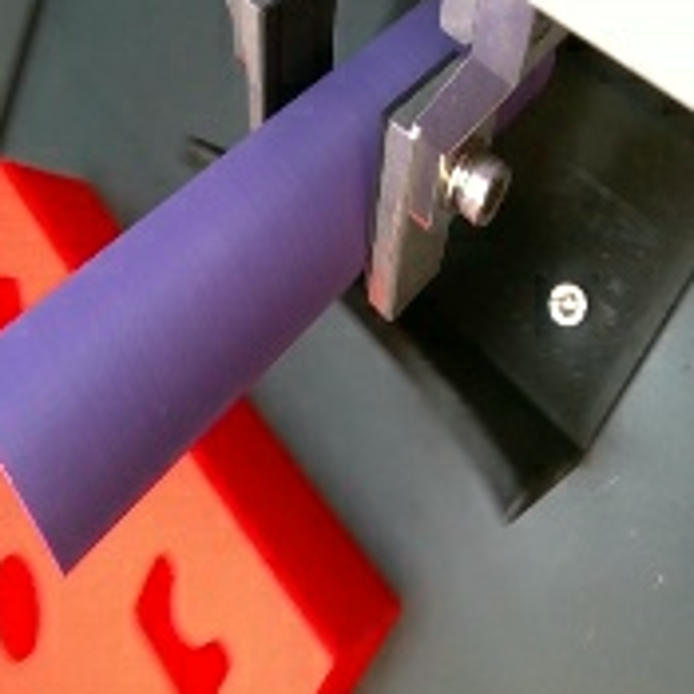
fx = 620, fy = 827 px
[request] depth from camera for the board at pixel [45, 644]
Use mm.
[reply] The camera is 254 millimetres from the board at pixel [45, 644].
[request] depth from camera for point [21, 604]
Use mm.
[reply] The camera is 285 millimetres from point [21, 604].
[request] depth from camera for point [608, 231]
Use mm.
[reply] The camera is 188 millimetres from point [608, 231].
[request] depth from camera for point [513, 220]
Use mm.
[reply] The camera is 202 millimetres from point [513, 220].
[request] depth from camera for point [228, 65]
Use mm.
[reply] The camera is 271 millimetres from point [228, 65].
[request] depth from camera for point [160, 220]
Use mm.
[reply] The camera is 126 millimetres from point [160, 220].
